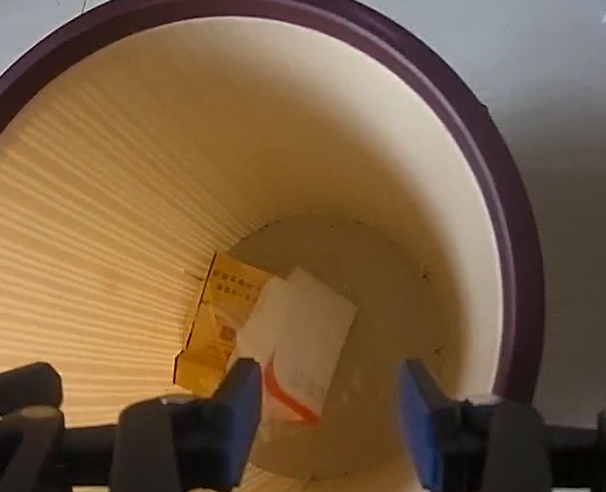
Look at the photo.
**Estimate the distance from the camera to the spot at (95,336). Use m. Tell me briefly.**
Around 0.357 meters.

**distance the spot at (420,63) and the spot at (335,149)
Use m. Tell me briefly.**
Somewhere around 0.137 meters.

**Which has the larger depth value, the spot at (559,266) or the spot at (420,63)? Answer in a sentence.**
It would be the spot at (559,266).

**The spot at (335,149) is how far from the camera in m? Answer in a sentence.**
Its depth is about 0.336 meters.

